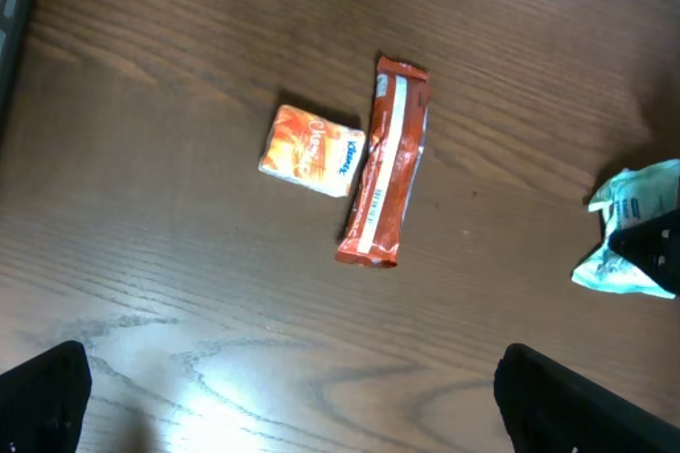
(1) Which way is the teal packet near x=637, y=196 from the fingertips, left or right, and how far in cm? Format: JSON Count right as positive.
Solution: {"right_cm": 31.5}
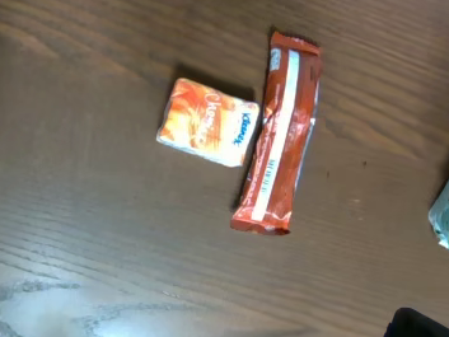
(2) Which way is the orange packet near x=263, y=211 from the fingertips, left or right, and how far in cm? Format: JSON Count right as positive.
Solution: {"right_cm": 6.5}
